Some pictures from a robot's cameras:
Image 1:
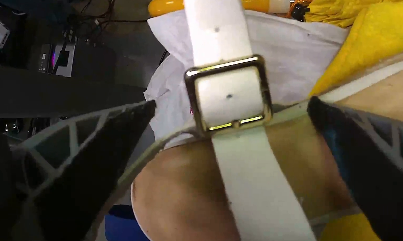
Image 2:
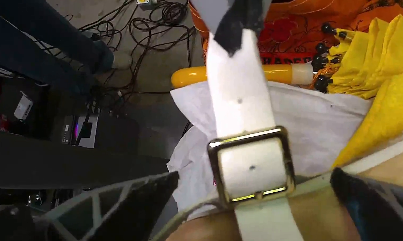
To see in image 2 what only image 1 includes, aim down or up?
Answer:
Down.
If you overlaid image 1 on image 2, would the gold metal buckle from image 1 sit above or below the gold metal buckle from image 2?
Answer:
Above.
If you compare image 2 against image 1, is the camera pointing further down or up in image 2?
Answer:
Up.
